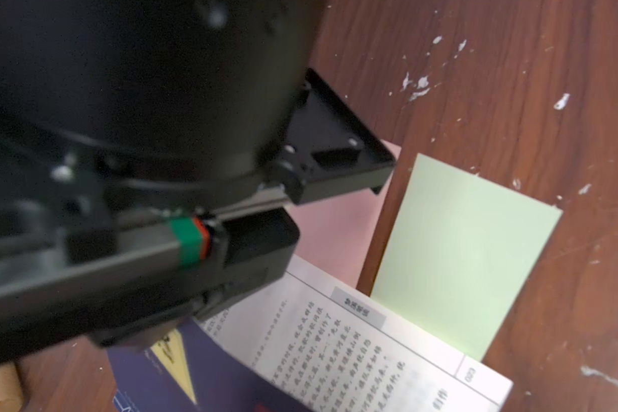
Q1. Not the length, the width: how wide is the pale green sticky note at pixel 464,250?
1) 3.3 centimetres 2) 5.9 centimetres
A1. 2

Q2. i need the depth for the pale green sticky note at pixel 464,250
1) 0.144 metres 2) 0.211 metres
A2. 1

